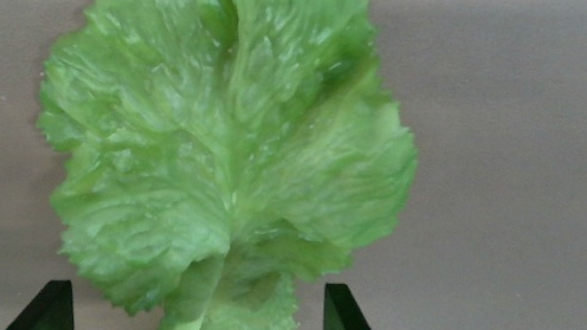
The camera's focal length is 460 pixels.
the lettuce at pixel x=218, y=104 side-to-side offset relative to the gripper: Right: 0.6 centimetres.
